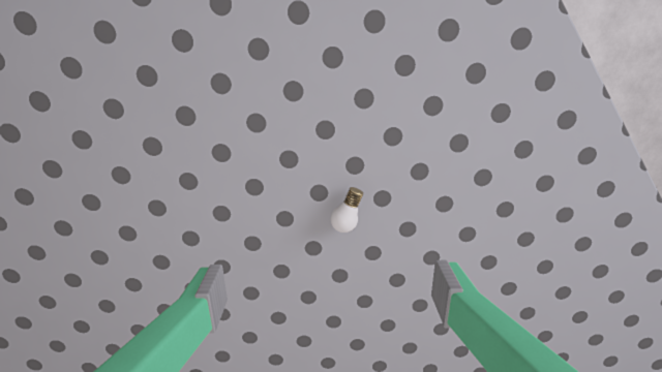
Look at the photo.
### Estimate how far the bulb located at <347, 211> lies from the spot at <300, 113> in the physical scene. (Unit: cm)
8 cm

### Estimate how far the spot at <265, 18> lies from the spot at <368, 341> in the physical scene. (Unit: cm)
29 cm

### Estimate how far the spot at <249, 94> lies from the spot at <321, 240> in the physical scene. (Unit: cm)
13 cm

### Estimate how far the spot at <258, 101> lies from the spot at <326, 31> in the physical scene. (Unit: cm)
7 cm

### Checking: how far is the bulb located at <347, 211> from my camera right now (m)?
0.27 m

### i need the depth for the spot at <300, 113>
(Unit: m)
0.26 m

